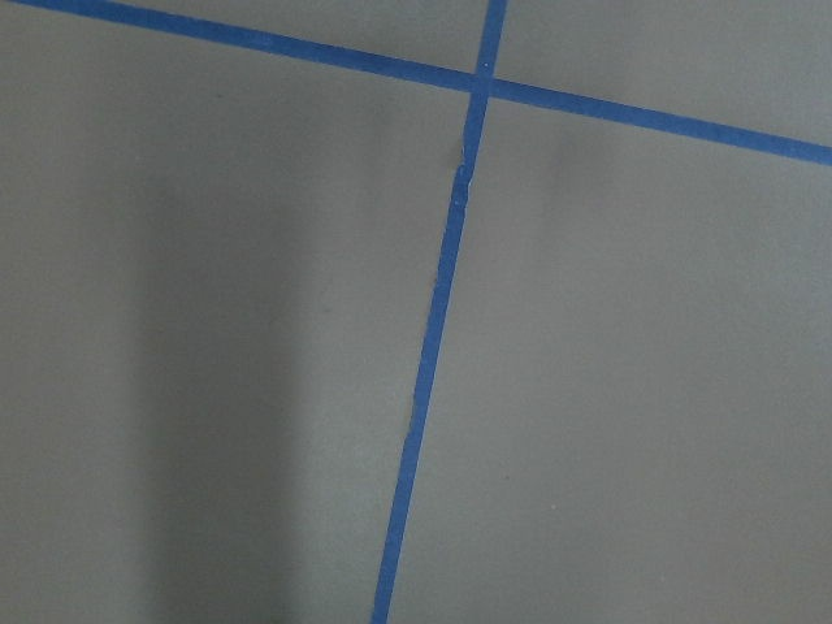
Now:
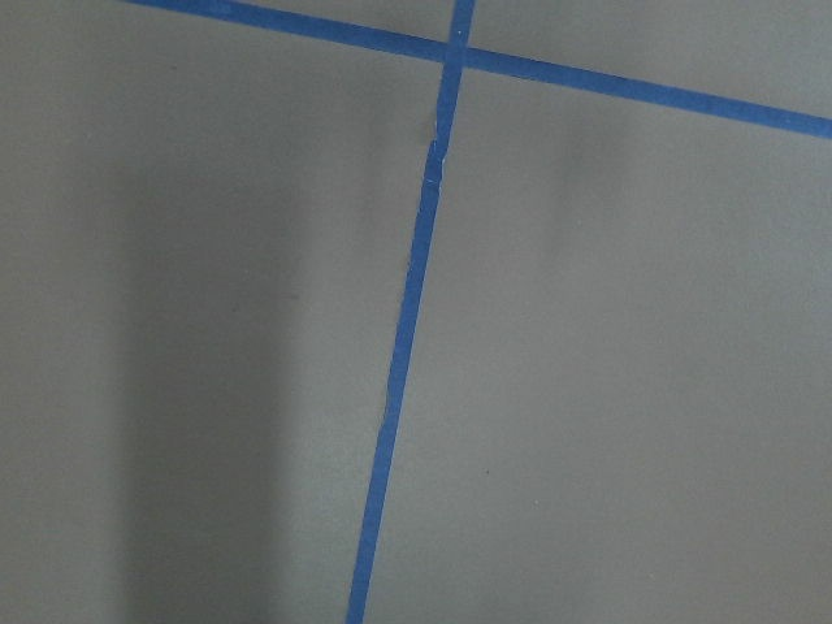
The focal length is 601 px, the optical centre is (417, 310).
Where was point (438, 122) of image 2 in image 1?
[465, 148]
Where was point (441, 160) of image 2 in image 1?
[467, 183]
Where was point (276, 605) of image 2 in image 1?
[305, 603]
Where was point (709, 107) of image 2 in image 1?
[718, 135]
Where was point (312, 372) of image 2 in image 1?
[343, 382]
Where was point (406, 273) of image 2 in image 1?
[433, 289]
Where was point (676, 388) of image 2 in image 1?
[686, 399]
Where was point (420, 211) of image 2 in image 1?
[447, 231]
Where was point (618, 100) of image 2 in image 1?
[633, 129]
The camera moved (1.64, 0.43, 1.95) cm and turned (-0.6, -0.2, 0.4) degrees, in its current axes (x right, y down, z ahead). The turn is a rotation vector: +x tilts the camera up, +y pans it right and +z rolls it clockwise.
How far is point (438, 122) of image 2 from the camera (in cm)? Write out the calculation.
Same point in image 1: (465, 148)
Lens distortion: small
With the camera's turn undone = (465, 148) rotated by (0.6, 0.2, -0.4) degrees = (466, 141)
Shift in x = 466 - 438 = 28 px
Pixels from centre = 466 - 417 = 49 px
Depth = (focal length · move right - pixels from centre · move ahead) / shift = (601 · 1.64 - 49 · 1.95) / 28 = (985.64 - 95.55) / 28 = 890.09 / 28 = 31.8 cm
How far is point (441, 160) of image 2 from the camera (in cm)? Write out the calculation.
Same point in image 1: (467, 183)
Lens distortion: small
With the camera's turn undone = (467, 183) rotated by (0.6, 0.2, -0.4) degrees = (468, 176)
Shift in x = 468 - 441 = 27 px
Pixels from centre = 468 - 417 = 51 px
Depth = (focal length · move right - pixels from centre · move ahead) / shift = (601 · 1.64 - 51 · 1.95) / 27 = (985.64 - 99.45) / 27 = 886.19 / 27 = 32.8 cm
